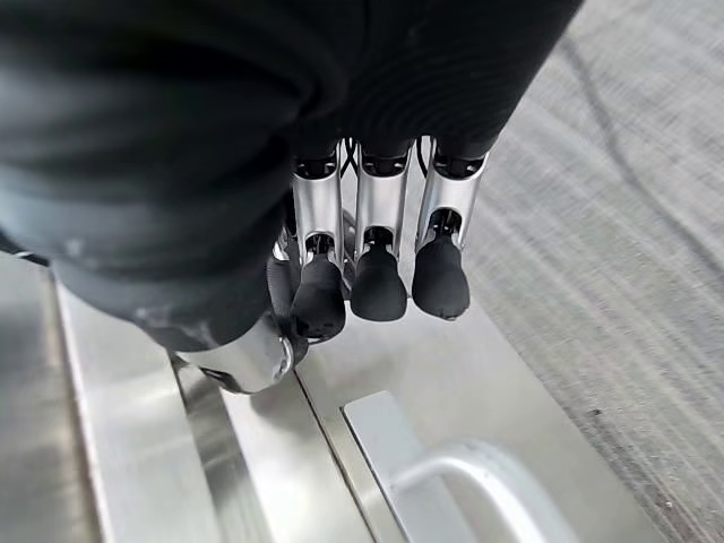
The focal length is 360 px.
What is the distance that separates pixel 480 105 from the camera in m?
0.077

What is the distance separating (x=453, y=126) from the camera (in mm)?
82

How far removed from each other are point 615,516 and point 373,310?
60.8 cm

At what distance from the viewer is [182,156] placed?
5.1cm

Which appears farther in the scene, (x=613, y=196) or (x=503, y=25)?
(x=613, y=196)

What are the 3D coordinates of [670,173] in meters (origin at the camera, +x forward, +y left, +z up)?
(0.483, -0.445, 0.159)

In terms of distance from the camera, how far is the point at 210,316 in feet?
0.263

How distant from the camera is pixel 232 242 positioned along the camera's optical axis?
67 mm

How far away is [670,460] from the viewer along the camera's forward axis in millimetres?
468

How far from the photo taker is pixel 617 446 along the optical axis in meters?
0.501

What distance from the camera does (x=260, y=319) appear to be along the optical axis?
0.339 feet

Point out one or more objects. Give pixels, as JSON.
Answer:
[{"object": "handle", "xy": [489, 466]}]

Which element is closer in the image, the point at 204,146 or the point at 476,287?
the point at 204,146

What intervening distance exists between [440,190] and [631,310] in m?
0.529

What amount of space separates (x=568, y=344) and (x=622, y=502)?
225mm

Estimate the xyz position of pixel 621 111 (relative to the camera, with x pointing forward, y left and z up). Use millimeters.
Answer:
(517, -405, 261)

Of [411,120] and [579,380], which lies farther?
[579,380]

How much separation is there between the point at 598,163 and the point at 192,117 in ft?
2.126
